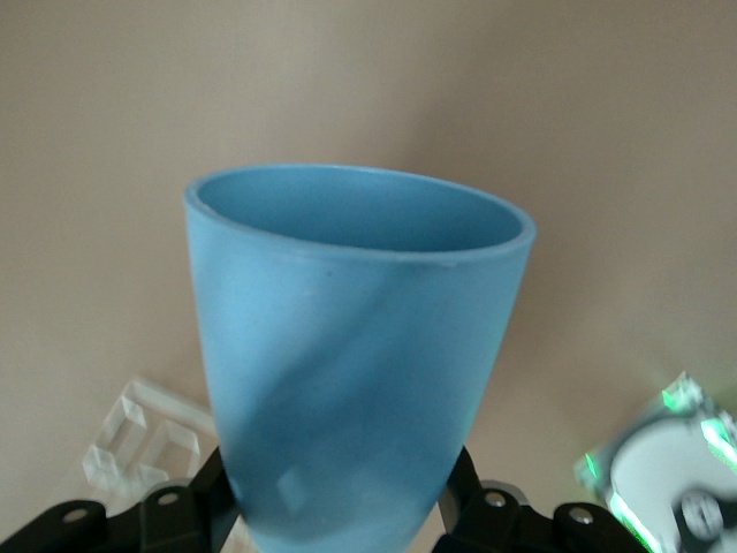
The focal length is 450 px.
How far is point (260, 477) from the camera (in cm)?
10.6
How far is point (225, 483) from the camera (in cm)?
13.0
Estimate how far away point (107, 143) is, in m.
0.403
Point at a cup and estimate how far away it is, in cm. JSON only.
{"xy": [357, 287], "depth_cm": 7.5}
